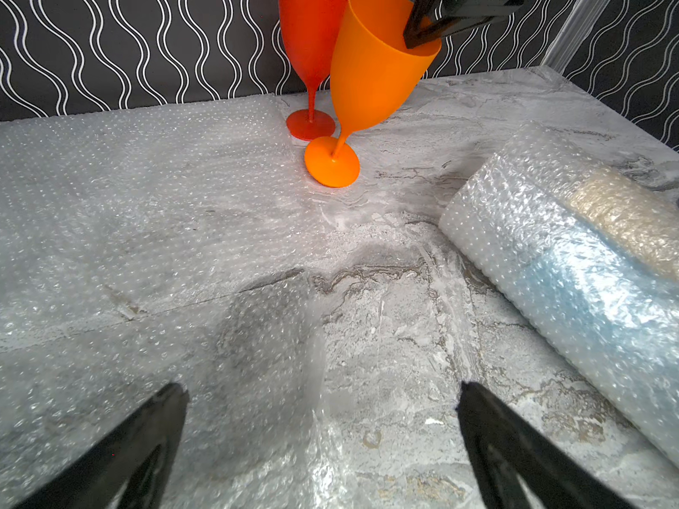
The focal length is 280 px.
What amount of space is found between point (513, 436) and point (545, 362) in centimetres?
24.9

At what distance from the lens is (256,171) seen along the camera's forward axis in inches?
14.11

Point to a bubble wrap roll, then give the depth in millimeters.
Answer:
[607, 281], 223 millimeters

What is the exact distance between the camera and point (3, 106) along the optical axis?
0.355m

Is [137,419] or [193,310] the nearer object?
[137,419]

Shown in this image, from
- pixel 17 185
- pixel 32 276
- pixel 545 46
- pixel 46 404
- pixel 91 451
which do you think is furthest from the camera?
pixel 545 46

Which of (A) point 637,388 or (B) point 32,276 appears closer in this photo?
(A) point 637,388

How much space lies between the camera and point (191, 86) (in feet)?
1.373

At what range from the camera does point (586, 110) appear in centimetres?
54.8

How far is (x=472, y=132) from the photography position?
0.462m

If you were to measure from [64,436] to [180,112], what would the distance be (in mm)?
384

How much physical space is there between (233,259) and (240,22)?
0.324 meters

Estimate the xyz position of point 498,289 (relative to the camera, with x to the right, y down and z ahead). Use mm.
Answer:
(154, 31, 287)

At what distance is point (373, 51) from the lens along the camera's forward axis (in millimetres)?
226

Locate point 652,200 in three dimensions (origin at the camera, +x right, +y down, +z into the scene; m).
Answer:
(0.285, -0.046, 0.272)

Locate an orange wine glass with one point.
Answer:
[370, 75]

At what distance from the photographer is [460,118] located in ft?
1.580

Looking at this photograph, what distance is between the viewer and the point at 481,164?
41.9 cm

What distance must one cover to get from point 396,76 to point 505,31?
0.490m
